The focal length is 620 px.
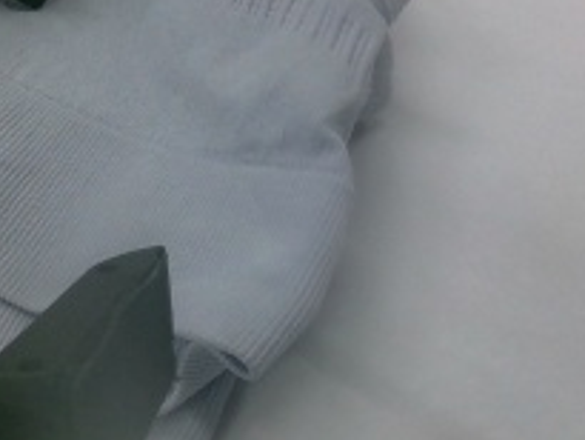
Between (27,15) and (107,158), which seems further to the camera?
(27,15)

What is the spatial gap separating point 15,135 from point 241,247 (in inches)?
2.68

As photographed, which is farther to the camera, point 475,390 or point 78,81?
point 78,81

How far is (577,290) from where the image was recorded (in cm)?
16.3

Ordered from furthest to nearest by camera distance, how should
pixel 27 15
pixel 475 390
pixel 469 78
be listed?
pixel 469 78
pixel 27 15
pixel 475 390

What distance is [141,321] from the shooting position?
85mm

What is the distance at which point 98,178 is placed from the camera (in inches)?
6.76

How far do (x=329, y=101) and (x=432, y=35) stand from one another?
9.8 centimetres

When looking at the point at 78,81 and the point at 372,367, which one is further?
the point at 78,81

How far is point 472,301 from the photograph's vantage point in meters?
0.17

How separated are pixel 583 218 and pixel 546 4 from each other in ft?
0.39

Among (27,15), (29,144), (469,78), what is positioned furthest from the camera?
(469,78)

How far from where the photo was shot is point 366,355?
16.1cm

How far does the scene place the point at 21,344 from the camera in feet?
0.24

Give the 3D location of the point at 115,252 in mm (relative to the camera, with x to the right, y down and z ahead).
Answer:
(-44, 8, 161)

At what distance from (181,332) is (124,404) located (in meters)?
0.05

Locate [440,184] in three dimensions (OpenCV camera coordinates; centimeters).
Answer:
(4.8, -1.1, 19.7)

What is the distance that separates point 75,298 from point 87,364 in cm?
1.6

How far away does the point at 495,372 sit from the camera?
152mm

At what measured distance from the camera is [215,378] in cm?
15.4

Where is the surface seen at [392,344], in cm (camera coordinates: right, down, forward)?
(2.7, 3.3, 16.2)

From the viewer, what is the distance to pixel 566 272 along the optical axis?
6.59 inches

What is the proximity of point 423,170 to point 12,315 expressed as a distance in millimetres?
127
